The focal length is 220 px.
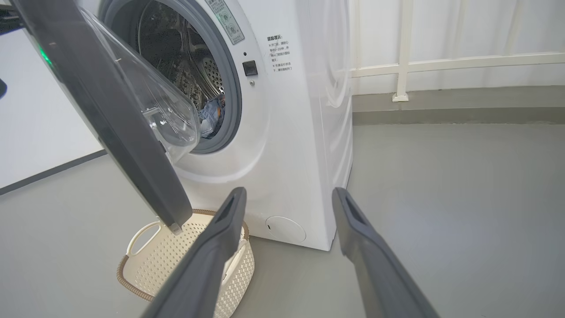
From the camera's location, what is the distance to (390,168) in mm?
738

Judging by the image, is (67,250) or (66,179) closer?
(67,250)

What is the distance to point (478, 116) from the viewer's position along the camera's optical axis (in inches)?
32.21

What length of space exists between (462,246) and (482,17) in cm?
85.6

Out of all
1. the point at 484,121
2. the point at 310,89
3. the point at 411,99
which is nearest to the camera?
the point at 310,89

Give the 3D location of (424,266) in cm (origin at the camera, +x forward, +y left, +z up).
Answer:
(45.1, -30.3, -23.3)

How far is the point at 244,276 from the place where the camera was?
0.454 meters

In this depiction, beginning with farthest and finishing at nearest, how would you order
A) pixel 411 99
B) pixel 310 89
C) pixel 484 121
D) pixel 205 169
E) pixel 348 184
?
pixel 411 99 > pixel 484 121 > pixel 348 184 > pixel 205 169 > pixel 310 89

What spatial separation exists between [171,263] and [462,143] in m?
1.039

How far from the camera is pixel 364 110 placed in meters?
0.956

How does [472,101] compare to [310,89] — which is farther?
[472,101]

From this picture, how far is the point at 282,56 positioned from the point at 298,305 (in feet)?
1.556

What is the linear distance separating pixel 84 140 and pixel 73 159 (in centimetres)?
13.6

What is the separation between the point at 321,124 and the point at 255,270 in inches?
15.70

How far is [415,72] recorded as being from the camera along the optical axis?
2.916 feet

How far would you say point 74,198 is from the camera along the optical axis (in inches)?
39.70

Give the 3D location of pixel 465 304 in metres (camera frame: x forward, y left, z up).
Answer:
(0.375, -0.335, -0.271)

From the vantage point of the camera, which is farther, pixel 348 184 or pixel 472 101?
pixel 472 101

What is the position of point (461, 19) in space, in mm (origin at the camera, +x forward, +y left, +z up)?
(778, -675, 525)

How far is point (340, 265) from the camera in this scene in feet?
1.626

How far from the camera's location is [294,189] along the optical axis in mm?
428

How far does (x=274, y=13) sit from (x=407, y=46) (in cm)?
81.5

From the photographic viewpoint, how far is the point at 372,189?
2.207 feet
